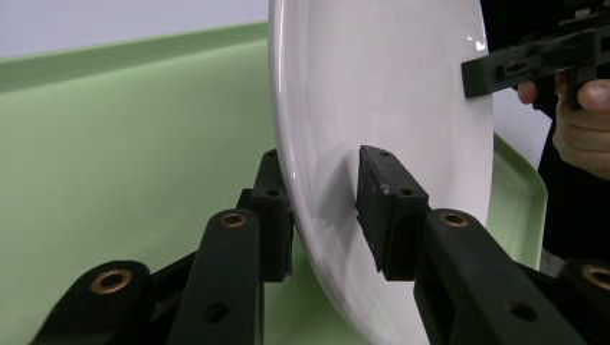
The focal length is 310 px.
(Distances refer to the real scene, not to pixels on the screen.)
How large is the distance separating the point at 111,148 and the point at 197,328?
128mm

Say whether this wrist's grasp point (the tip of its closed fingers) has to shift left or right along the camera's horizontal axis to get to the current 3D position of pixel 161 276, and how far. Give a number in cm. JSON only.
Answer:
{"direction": "left", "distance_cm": 4.1}

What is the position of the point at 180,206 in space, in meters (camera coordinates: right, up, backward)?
(-0.057, -0.016, -0.143)

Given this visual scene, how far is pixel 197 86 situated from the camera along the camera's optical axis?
0.624 ft

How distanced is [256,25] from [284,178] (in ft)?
0.64

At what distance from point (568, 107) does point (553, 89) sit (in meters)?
0.02

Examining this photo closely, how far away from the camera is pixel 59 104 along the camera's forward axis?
146 mm

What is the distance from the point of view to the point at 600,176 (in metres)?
0.24

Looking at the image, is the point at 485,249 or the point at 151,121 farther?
the point at 151,121

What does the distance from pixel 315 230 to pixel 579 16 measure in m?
0.27

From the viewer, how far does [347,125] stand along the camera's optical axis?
12.5 centimetres

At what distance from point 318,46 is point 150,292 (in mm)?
93

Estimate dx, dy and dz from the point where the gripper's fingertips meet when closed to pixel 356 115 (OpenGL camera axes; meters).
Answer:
(0.012, 0.031, -0.020)

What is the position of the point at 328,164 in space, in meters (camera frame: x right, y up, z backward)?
(0.009, 0.003, -0.107)

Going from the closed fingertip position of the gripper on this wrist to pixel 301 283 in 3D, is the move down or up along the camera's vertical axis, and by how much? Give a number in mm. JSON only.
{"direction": "down", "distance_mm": 47}

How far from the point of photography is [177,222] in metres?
0.14

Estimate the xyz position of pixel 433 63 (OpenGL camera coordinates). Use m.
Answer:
(0.078, 0.065, -0.186)

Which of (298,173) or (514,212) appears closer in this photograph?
(298,173)

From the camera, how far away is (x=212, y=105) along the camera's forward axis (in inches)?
7.35

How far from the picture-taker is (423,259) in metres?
0.08

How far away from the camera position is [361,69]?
0.14 m

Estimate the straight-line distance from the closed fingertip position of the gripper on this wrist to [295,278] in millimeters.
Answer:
59

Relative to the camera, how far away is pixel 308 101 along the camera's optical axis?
10.2 cm

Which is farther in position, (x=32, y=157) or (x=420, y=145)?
(x=420, y=145)

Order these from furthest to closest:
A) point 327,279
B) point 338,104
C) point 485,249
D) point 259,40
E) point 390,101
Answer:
1. point 259,40
2. point 390,101
3. point 338,104
4. point 327,279
5. point 485,249

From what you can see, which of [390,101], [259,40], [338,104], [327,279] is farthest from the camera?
[259,40]

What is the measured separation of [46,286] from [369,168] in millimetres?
117
